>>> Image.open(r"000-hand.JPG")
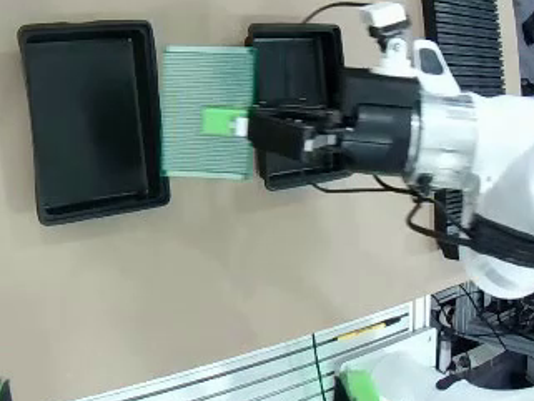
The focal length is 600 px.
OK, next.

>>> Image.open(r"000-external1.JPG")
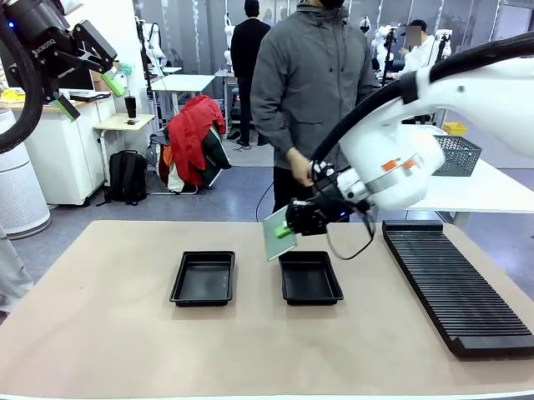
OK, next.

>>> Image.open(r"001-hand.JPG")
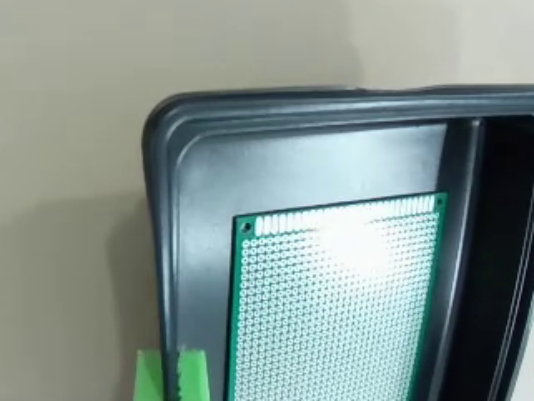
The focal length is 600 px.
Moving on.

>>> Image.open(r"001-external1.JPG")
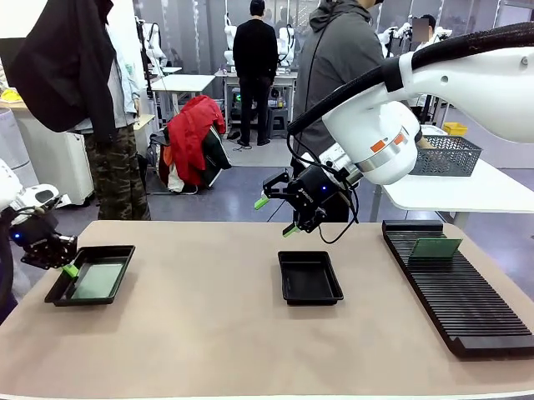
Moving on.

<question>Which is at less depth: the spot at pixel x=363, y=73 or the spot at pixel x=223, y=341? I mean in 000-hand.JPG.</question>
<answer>spot at pixel x=363, y=73</answer>
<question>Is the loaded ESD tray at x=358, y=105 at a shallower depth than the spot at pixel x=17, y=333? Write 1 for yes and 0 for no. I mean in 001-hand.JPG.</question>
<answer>1</answer>
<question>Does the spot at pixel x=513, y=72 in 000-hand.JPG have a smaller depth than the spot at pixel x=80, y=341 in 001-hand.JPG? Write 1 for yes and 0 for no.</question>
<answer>0</answer>
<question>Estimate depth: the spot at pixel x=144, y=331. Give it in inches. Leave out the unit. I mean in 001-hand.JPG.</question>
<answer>7.5</answer>
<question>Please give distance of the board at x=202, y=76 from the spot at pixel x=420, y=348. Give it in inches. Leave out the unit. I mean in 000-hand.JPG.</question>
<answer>30.9</answer>
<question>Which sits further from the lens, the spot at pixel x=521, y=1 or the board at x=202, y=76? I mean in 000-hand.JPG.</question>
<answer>spot at pixel x=521, y=1</answer>
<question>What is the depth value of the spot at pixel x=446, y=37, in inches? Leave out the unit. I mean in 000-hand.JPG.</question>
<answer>33.7</answer>
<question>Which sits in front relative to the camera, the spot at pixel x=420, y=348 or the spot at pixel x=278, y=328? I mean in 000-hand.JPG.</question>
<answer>spot at pixel x=278, y=328</answer>
